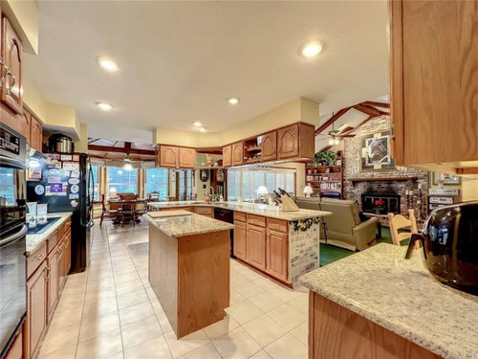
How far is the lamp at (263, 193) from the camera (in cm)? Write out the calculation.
Opposite edges: (261, 185), (264, 202)
True span ≈ 35.5 cm
Span in the image = √((264 - 261)² + (202 - 185)²) = 17 px
Focal length ≈ 200 px
Depth = focal length × true span / span in the image = 200 × 35.5 / 17 = 417.6 cm
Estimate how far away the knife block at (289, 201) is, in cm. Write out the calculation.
Opposite edges: (279, 208), (299, 208)
True span ≈ 28.5 cm
Span in the image = 299 - 279 = 20 px
Depth = focal length × true span / span in the image = 200 × 28.5 / 20 = 285.0 cm
